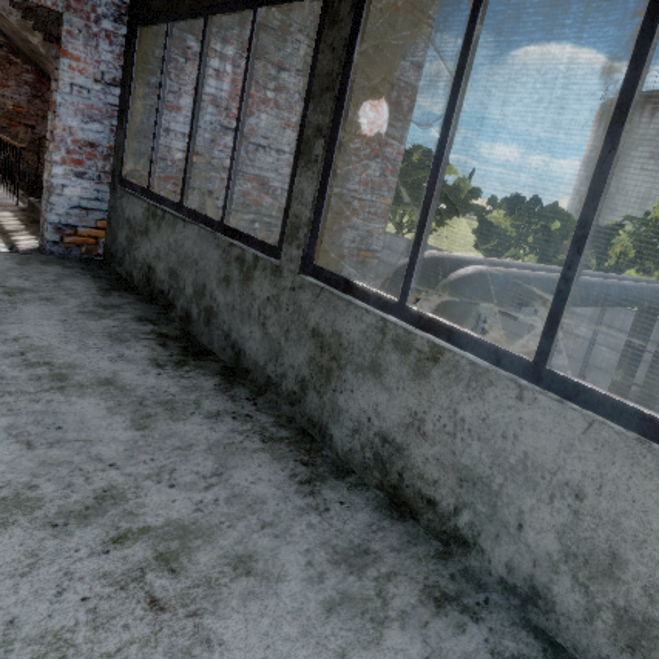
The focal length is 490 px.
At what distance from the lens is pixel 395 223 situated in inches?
1197

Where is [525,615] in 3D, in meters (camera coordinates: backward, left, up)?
(-1.81, -0.73, -1.05)

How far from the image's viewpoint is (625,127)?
1.49 metres

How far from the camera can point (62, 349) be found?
10.6 ft

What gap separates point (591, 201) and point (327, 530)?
1614 mm

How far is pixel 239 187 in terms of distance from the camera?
612cm

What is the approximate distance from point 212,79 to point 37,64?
997cm

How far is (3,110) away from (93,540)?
1456cm

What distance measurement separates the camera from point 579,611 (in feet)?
5.42

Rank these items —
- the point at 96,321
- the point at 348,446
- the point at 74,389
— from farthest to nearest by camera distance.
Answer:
the point at 96,321 → the point at 74,389 → the point at 348,446

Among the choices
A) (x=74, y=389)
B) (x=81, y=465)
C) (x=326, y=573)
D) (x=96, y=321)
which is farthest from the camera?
(x=96, y=321)

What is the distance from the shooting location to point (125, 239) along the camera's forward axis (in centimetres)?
496

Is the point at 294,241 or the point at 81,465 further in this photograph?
the point at 294,241

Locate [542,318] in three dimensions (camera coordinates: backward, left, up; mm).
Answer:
(-22081, -9981, 549)

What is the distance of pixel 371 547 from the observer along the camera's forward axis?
2.02 metres

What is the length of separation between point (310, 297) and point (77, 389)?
4.33 ft

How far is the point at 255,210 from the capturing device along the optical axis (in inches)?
250

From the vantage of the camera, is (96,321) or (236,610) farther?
(96,321)

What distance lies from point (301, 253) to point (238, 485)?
1264 mm

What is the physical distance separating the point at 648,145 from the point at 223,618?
91.5 meters

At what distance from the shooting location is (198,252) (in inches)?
149

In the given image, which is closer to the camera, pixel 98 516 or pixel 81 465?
pixel 98 516

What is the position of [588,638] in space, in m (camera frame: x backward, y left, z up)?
(-1.63, -0.88, -1.04)
